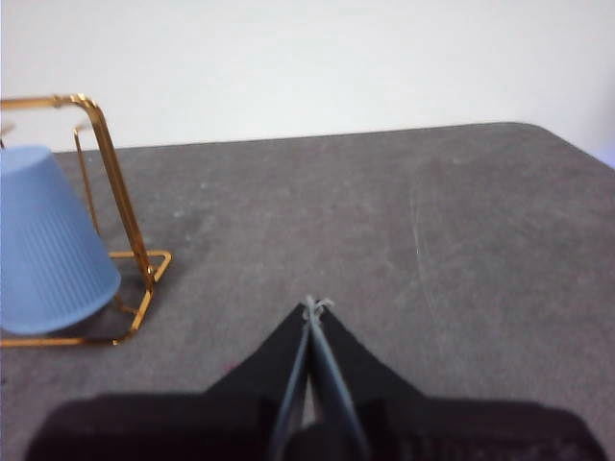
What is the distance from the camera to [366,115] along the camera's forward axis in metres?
0.739

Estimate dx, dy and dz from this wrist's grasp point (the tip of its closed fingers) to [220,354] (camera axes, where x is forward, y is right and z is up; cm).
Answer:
(17.9, -6.8, -6.5)

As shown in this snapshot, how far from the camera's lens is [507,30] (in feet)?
2.237

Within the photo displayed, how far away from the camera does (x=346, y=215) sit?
48.7cm

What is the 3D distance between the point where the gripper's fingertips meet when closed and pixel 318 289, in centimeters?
24.0

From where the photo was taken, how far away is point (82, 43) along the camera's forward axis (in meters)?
0.658

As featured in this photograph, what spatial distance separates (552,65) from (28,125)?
2.843 feet

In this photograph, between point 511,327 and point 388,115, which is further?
point 388,115

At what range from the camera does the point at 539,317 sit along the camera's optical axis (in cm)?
32.9

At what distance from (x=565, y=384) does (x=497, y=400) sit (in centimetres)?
4.7

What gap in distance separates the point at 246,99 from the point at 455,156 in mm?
345

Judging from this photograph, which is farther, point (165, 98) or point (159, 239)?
point (165, 98)

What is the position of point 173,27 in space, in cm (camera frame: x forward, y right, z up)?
(65.5, -21.3, 30.4)

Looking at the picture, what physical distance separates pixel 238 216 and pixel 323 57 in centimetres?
33.8

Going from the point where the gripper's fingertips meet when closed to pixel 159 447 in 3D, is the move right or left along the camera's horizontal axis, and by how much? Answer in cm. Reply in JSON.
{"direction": "left", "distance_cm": 1.9}

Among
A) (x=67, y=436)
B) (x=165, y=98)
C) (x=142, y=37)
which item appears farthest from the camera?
(x=165, y=98)

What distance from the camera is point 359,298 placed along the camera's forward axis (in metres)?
0.360

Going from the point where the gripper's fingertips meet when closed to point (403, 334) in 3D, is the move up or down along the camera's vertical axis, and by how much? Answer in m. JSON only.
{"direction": "down", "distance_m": 0.052}

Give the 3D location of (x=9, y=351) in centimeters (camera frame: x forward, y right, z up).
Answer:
(32.7, -23.1, -9.3)

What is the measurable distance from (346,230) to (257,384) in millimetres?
379

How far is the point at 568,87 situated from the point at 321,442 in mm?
803

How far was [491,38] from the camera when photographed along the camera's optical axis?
27.02 inches

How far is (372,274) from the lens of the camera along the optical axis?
387mm

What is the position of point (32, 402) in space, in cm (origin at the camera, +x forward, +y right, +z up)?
(28.4, -18.5, -11.4)

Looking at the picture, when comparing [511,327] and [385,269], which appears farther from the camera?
[385,269]

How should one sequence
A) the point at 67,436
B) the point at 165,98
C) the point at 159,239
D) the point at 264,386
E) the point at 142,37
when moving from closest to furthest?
the point at 67,436, the point at 264,386, the point at 159,239, the point at 142,37, the point at 165,98

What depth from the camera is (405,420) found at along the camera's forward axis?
55 millimetres
